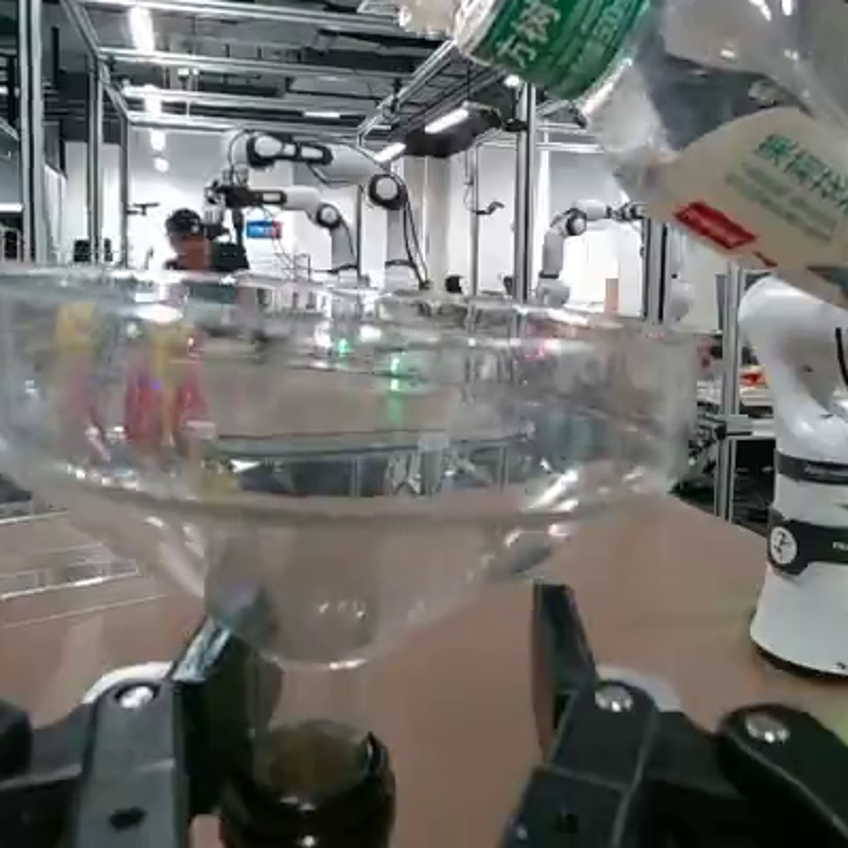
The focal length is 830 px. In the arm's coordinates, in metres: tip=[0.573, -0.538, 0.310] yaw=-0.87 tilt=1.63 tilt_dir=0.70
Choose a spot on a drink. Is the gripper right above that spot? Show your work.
Drink: at (761, 126)
Where the gripper would land: (402, 617)
Offset right in the image: about 0.078 m
Offset up in the image: about 0.039 m
Image right, in the arm's axes = (cos(yaw), sin(yaw)) = (cos(-0.87), sin(-0.87)) = (0.645, -0.764)
Image up, in the arm's axes = (-sin(yaw), cos(yaw)) = (0.764, 0.645)
Move = offset right * image right + offset up * image up = 0.078 * (0.645, -0.764) + 0.039 * (0.764, 0.645) = (0.080, -0.034) m
Target = tip + move = (0.573, -0.538) + (0.080, -0.034) = (0.653, -0.572) m
Distance to move = sqrt(0.080^2 + (-0.034)^2) = 0.087 m
Lined up (within 0.02 m)? 0.087 >= 0.02, so no
